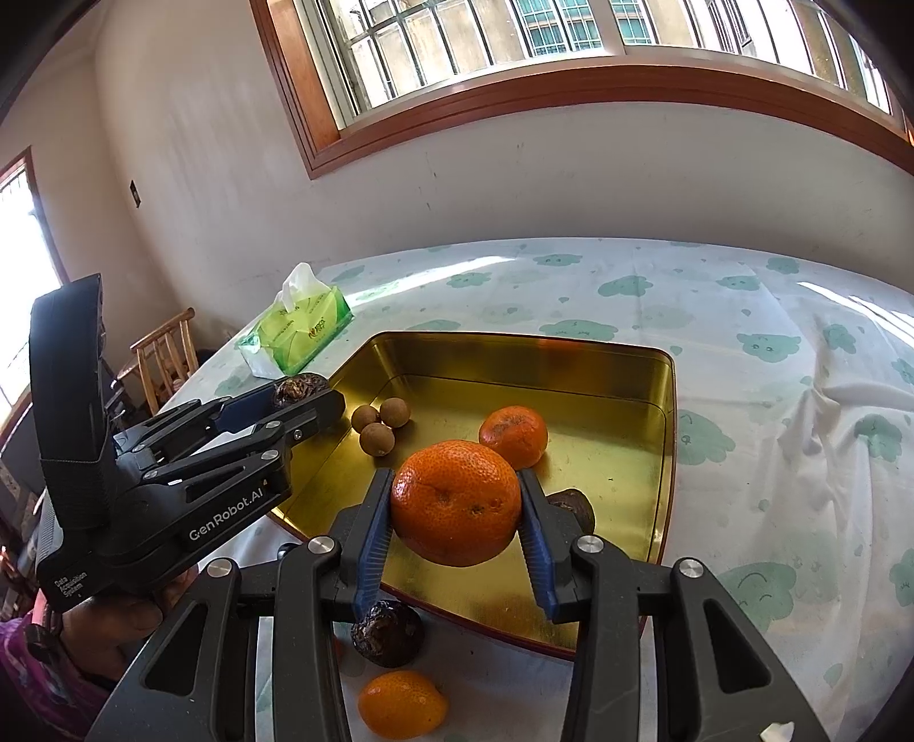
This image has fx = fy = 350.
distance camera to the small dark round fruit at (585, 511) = 162 mm
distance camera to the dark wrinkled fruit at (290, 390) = 176 mm
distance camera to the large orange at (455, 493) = 97 mm
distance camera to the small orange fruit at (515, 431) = 200 mm
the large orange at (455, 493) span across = 39 mm
